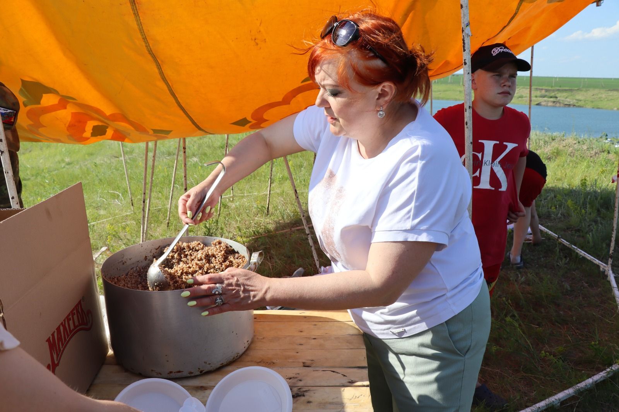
Am I right that the large metal pot is wider than 2ft? True or false?
False.
How far from the camera would you say the sunglasses on head located at (345,34) is?
4.9ft.
So how long's the sunglasses on head located at (345,34)?
0.5ft.
Tell me how far it is between the metal ladle located at (154,269) and the sunglasses on head located at (345,34).
2.5ft.
